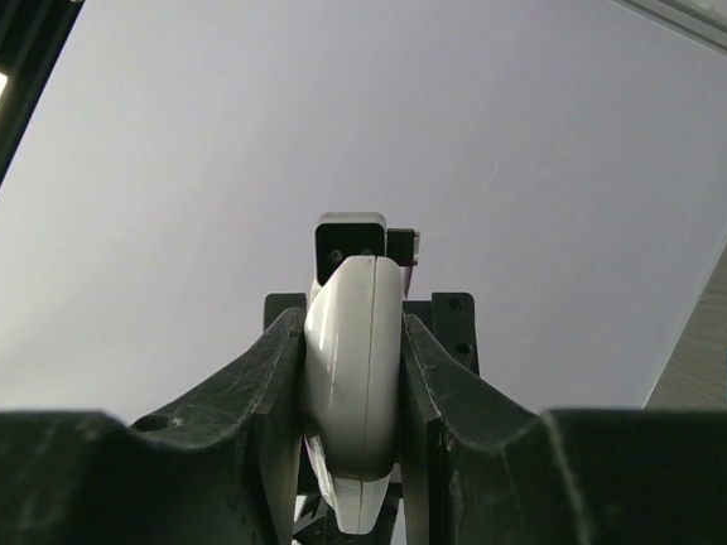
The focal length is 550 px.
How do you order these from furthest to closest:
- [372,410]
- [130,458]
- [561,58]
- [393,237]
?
[561,58]
[393,237]
[372,410]
[130,458]

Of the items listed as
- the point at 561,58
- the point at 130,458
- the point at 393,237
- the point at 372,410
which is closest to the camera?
the point at 130,458

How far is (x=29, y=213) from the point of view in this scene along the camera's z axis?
773mm

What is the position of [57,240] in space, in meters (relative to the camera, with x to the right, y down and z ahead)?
(-0.438, -0.046, 0.774)

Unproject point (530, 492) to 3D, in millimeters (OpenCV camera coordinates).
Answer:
(13, 17, 42)

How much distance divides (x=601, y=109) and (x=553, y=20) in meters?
0.140

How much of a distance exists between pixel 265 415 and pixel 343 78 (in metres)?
0.742

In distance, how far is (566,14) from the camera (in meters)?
0.752

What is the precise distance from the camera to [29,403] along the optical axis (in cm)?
78.7

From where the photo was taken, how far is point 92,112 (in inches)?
30.14

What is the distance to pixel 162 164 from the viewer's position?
30.25 inches

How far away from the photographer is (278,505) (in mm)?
90

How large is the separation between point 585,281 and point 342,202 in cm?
35.9

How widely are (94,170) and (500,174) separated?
1.889ft

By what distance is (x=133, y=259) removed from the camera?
2.541 ft

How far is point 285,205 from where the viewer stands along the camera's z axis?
2.525 feet

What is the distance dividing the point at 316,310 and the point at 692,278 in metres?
0.771

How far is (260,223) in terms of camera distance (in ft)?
2.530

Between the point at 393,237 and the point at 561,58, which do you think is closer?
the point at 393,237

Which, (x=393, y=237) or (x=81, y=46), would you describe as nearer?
(x=393, y=237)

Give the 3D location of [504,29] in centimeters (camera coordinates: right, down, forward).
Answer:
(19.6, -34.0, 75.5)

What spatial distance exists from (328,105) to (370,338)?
69.9cm
